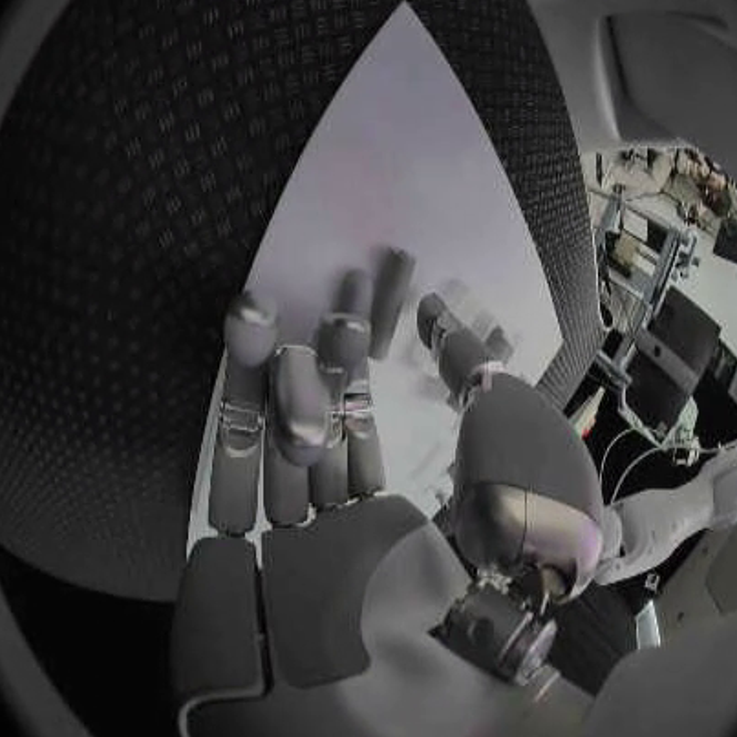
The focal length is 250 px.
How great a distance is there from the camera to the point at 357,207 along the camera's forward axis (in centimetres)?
10.5

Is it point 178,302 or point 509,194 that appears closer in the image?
point 178,302

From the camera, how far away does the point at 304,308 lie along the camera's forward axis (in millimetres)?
120

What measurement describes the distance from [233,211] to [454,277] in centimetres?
12.9

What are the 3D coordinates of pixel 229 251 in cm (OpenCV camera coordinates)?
(-6.3, -4.1, 9.6)

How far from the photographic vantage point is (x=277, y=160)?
8.5 centimetres

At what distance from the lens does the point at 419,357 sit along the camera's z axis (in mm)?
172

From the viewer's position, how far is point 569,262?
0.692ft

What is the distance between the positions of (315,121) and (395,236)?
2.37 inches

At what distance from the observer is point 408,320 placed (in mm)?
152

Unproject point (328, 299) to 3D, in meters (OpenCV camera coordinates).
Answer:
(-0.021, -0.028, 0.123)

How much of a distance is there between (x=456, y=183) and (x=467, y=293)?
58mm

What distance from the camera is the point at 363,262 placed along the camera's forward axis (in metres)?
0.120

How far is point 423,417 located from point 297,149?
187mm

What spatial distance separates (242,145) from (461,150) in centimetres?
10.9

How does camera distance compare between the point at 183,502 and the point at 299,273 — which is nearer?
the point at 299,273

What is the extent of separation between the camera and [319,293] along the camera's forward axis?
0.119 metres

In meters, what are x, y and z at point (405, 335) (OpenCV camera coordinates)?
(0.024, -0.017, 0.156)

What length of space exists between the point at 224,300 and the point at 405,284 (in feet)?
0.308

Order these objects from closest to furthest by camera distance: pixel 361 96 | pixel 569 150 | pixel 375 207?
pixel 361 96 < pixel 375 207 < pixel 569 150

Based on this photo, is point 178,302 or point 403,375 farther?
point 403,375

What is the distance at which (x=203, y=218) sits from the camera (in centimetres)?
8.4

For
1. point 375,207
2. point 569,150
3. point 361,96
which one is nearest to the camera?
point 361,96
